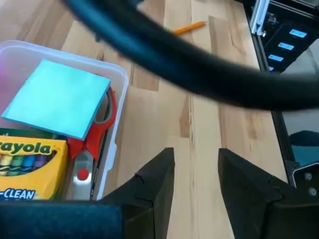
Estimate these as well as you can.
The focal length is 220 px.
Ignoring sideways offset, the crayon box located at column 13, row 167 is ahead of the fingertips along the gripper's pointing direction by 5cm.
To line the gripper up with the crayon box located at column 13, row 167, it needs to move 14cm to the left.
